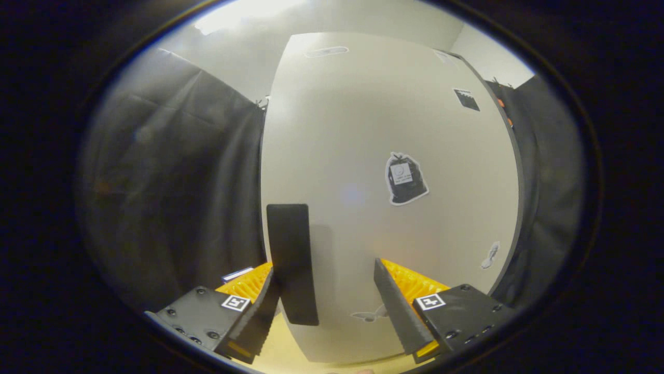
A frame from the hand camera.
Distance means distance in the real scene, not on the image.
[INFO] distance between the spot at [229, 292] and the spot at [256, 109]: 1013 mm
[INFO] the spot at [256, 109] observed depth: 776 mm
[INFO] range to the spot at [229, 292]: 72 mm
[INFO] distance camera to the spot at [238, 227]: 673 mm
[INFO] sensor-to-spot at [232, 107] distance: 589 mm
[INFO] point-to-point distance the spot at [193, 168]–the spot at [238, 227]: 370 mm
